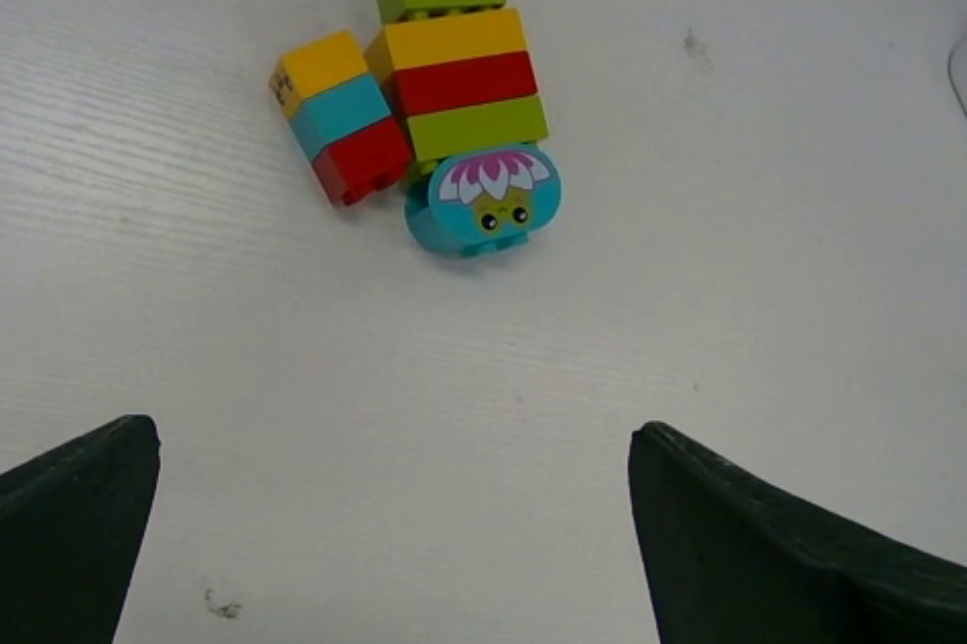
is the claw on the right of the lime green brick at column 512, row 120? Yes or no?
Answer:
no
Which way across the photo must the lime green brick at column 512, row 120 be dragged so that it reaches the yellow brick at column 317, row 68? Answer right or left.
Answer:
left
